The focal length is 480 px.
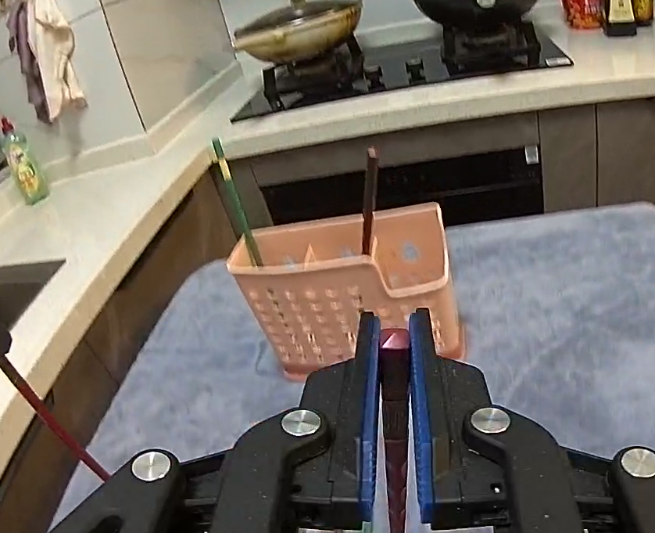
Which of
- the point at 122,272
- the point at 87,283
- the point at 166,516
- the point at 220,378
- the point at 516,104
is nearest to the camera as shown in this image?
the point at 166,516

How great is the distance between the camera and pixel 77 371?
0.621 meters

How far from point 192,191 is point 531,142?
0.682 metres

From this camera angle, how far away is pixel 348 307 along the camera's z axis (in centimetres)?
41.1

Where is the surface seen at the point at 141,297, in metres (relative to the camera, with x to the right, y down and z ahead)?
(-0.316, 0.058, 0.781)

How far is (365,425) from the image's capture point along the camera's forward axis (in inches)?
3.20

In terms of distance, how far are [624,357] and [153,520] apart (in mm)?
435

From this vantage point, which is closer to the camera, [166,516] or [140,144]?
[166,516]

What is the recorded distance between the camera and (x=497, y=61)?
0.938 meters

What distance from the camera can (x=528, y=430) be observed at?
72mm

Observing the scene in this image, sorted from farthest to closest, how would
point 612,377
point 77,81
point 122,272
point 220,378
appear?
point 77,81 → point 122,272 → point 220,378 → point 612,377

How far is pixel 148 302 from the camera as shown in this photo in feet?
2.614

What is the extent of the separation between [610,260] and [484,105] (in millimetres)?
454

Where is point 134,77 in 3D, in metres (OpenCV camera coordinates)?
(-0.444, -0.402, 0.961)

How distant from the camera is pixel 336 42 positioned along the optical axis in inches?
40.93

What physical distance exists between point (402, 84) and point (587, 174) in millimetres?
437

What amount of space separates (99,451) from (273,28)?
0.886m

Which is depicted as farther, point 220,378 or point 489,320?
point 220,378

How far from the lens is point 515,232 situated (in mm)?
573

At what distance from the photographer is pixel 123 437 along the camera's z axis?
0.494 metres

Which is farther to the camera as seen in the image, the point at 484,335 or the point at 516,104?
the point at 516,104

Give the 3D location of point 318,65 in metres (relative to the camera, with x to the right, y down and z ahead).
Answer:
(-0.031, -0.493, 1.128)

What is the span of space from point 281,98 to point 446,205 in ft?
1.529
